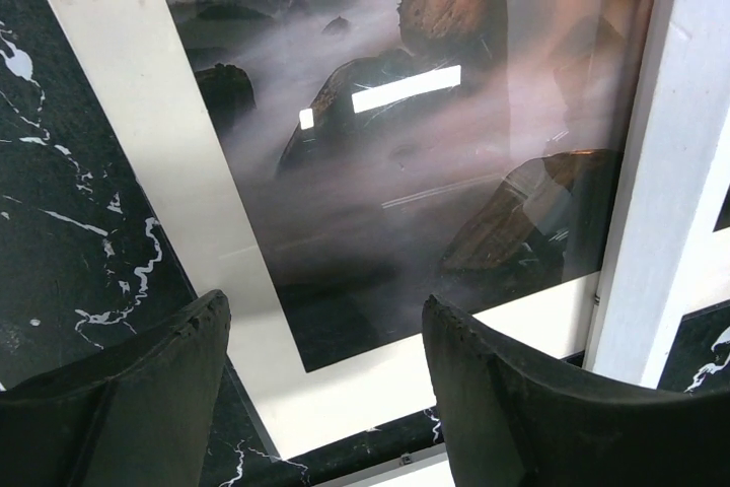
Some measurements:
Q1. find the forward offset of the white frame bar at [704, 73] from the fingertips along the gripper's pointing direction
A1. 3.8cm

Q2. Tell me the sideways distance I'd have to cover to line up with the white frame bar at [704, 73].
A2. right: 11.2cm

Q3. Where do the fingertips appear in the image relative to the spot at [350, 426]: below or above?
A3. above

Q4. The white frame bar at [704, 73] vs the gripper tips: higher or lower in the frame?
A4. higher

